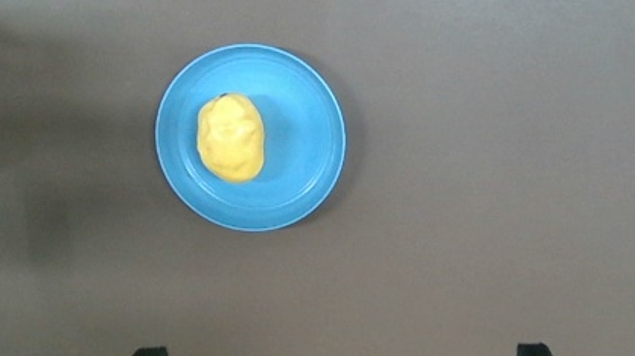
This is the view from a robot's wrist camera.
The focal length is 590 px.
Is it a mistake to think the blue plate @ (299, 108) is smaller in real life than the yellow potato?
Yes.

Suppose the length of the blue plate @ (299, 108) minus the length of the yellow potato came out below zero. Must something have gone wrong?
Yes.

